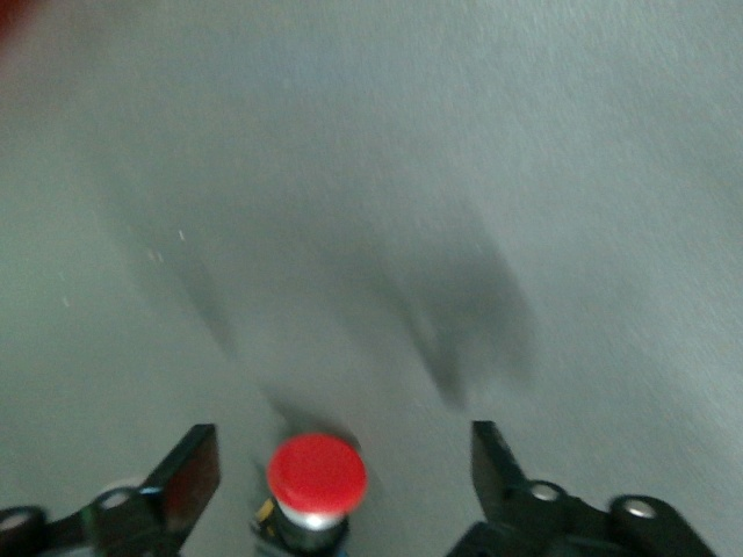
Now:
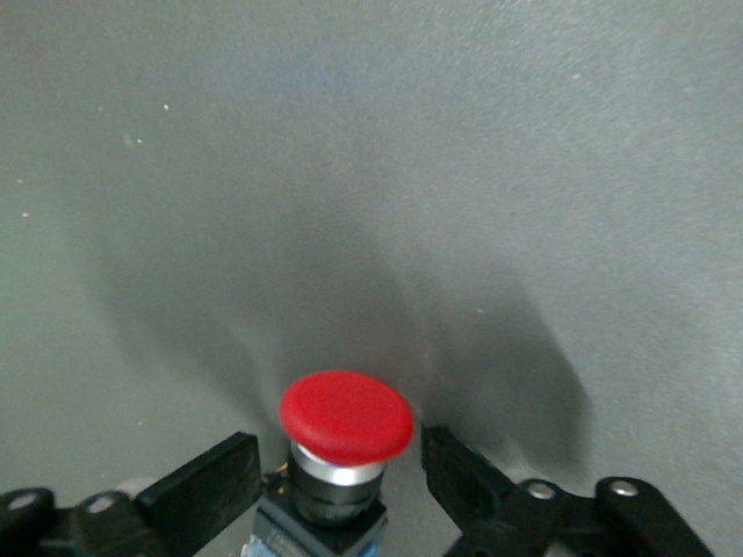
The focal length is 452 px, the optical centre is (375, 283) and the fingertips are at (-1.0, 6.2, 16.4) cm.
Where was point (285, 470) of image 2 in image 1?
[271, 513]
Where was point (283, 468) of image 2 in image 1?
[269, 508]
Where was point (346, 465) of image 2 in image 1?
[316, 516]
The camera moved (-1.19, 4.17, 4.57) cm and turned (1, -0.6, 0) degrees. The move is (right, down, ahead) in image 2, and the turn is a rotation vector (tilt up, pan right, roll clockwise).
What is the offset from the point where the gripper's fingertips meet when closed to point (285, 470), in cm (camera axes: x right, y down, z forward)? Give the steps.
In image 1: (271, 513)
Lens distortion: small
Without the rotation = (271, 513) rotated by (-1, 0.6, 0) degrees = (275, 522)
Shift in y = 522 - 470 = 52 px
Pixels from centre = 522 - 283 = 239 px
Depth = (focal length * move down - pixels from centre * move ahead) / shift = (452 * 4.17 - 239 * 4.57) / 52 = (1884.84 - 1092.23) / 52 = 792.61 / 52 = 15.2 cm
Right of the camera = (x - centre x) * depth / focal length = (285 - 375) * 15.2 / 452 = -3.0 cm
Down from the camera = (y - centre y) * depth / focal length = (470 - 283) * 15.2 / 452 = 6.3 cm
From the fingertips = (right, down, depth) - fingertips = (-3.0, 6.3, 15.2) - (-1.0, 6.2, 16.4) = (-2.0, 0.1, -1.2) cm
Would the fingertips close on that exact spot? maybe
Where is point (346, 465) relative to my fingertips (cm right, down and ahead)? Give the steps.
In image 1: (316, 516)
Lens distortion: small
Without the rotation = (316, 516) rotated by (-1, 0.6, 0) degrees = (320, 526)
Shift in y = 526 - 465 = 61 px
Pixels from centre = 526 - 283 = 243 px
Depth = (focal length * move down - pixels from centre * move ahead) / shift = (452 * 4.17 - 243 * 4.57) / 61 = (1884.84 - 1110.51) / 61 = 774.33 / 61 = 12.7 cm
Right of the camera = (x - centre x) * depth / focal length = (346 - 375) * 12.7 / 452 = -0.8 cm
Down from the camera = (y - centre y) * depth / focal length = (465 - 283) * 12.7 / 452 = 5.1 cm
From the fingertips = (right, down, depth) - fingertips = (-0.8, 5.1, 12.7) - (-1.0, 6.2, 16.4) = (0.2, -1.1, -3.7) cm
Would the fingertips close on that exact spot? maybe
